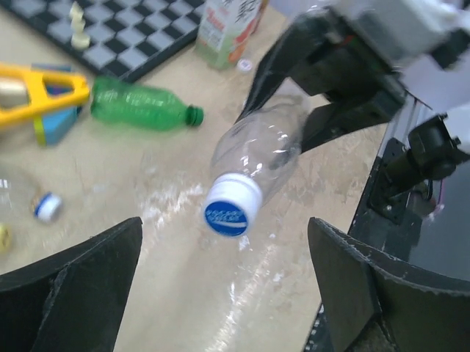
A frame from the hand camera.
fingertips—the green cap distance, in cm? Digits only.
33.3
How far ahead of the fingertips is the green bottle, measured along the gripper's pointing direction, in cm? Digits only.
26.8
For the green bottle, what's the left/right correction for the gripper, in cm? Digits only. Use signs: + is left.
12.4
